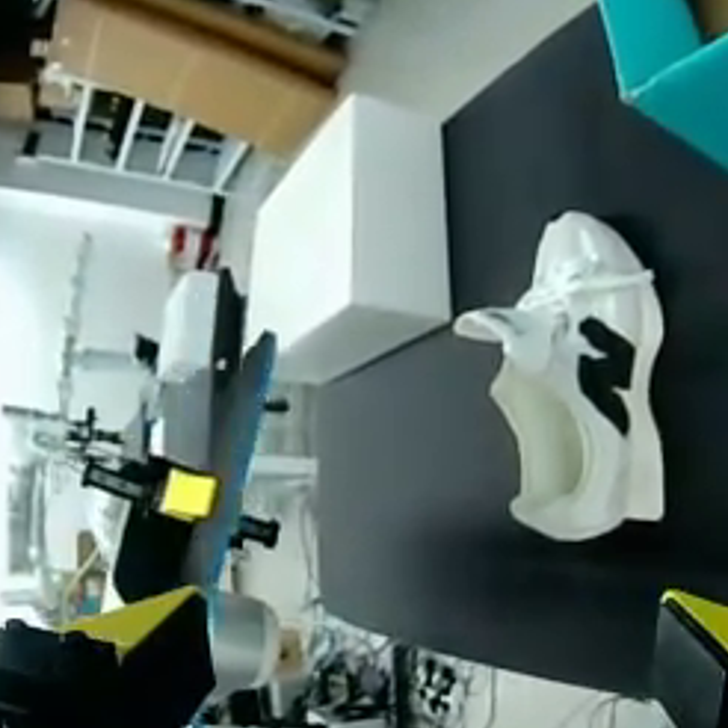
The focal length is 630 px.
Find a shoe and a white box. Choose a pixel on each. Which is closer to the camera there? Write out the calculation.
Shoe: pixel (581, 341), depth ≈ 48.8 cm
White box: pixel (350, 282), depth ≈ 69.2 cm
Depths: 48.8 < 69.2
Answer: shoe
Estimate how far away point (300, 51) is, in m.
3.212
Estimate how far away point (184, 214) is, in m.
4.865
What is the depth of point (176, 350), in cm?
192.8
